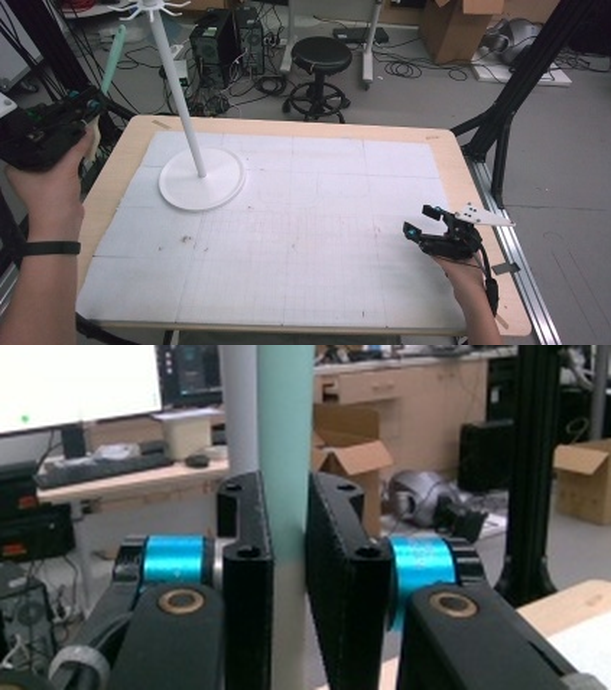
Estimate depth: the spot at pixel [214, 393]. ~2.02 metres
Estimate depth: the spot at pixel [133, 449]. ~1.91 metres
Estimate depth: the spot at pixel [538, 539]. ~1.56 metres
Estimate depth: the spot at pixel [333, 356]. ~3.36 metres
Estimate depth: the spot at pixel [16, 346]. ~1.48 metres
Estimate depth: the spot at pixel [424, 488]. ~2.82 metres
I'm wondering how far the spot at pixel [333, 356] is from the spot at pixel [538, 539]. ~2.14 metres
